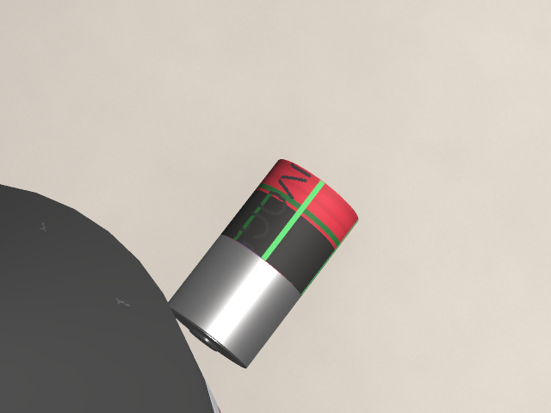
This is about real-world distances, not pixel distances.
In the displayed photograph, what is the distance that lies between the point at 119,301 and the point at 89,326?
0.013 meters

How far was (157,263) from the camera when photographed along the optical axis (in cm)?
51.3

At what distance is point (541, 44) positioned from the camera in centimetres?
52.9

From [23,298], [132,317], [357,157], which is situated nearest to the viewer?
[23,298]

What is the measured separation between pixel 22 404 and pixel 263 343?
0.264 meters

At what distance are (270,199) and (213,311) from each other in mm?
40

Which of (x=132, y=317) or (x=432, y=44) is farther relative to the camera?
(x=432, y=44)

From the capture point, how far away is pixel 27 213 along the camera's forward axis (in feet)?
0.878

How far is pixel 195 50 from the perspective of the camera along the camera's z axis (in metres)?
0.530

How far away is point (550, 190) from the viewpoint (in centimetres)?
51.8

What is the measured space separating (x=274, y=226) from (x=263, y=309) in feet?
0.086

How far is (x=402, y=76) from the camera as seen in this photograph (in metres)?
0.527

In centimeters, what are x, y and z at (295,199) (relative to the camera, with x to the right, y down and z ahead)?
(0.6, -0.2, 48.4)

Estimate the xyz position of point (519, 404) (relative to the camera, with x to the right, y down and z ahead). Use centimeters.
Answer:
(8.0, 6.5, 50.2)

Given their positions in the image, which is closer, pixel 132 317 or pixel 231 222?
pixel 132 317

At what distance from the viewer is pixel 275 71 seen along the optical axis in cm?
52.8

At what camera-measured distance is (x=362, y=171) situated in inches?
20.46
